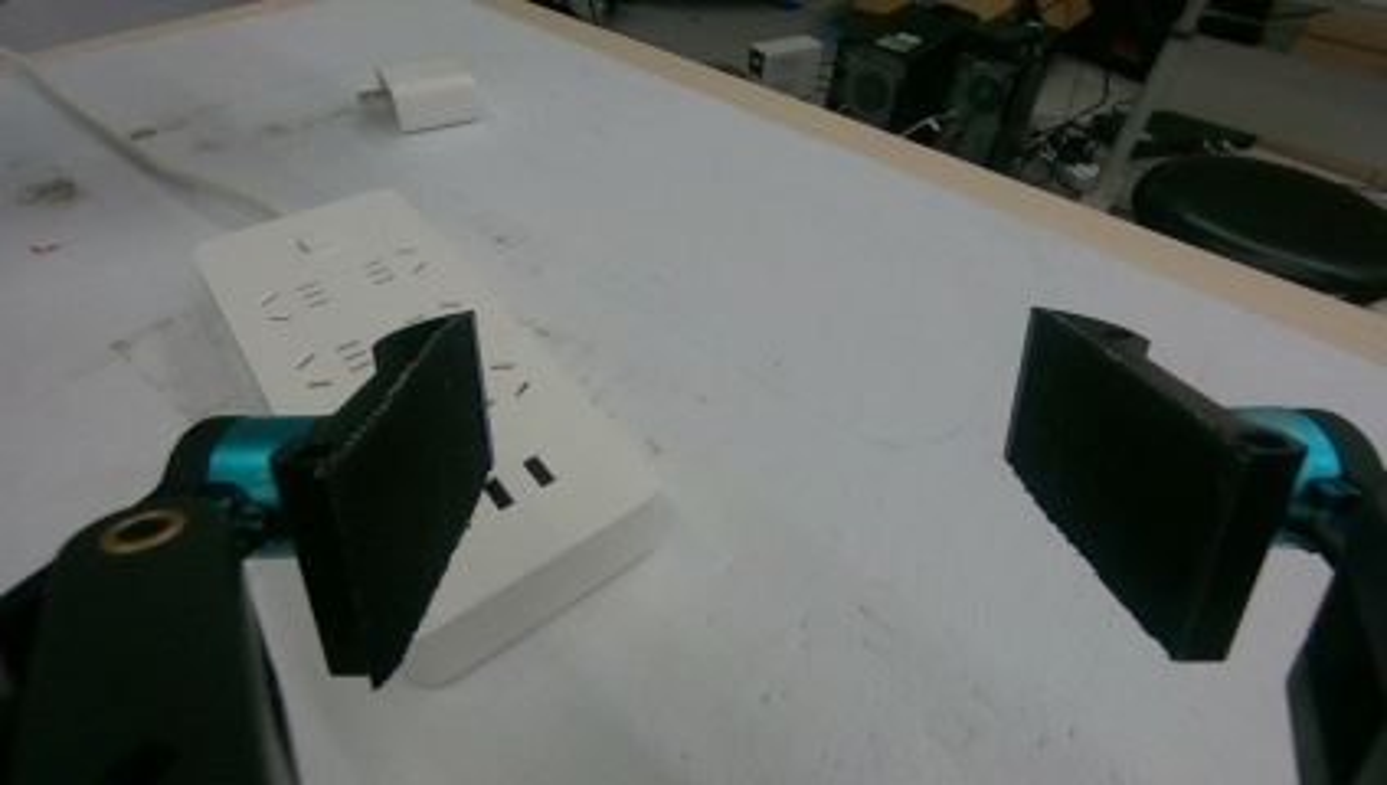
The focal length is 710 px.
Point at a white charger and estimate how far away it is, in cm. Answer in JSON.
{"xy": [430, 93], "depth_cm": 41.6}
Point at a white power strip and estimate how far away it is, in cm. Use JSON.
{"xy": [345, 269], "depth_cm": 28.3}
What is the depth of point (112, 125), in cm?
41.3
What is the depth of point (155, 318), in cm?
30.0
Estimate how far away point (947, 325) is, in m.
0.324
